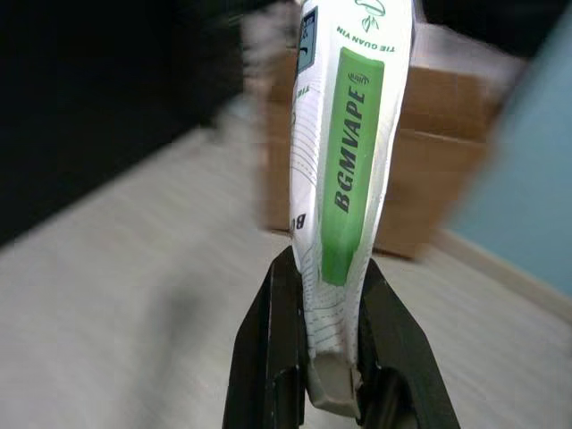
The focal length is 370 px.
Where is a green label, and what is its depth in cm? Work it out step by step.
Pixel: (360, 73)
Edge pixels: (334, 284), (362, 56)
Apparent size = sqrt((362 - 334)**2 + (284 - 56)**2) = 230 px
Actual size ~ 4.5 cm
Depth = focal length * actual size / apparent size = 370 * 4.5 / 230 = 7.2 cm
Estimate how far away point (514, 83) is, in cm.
85.1
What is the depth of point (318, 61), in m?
0.074
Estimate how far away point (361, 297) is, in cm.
7.2
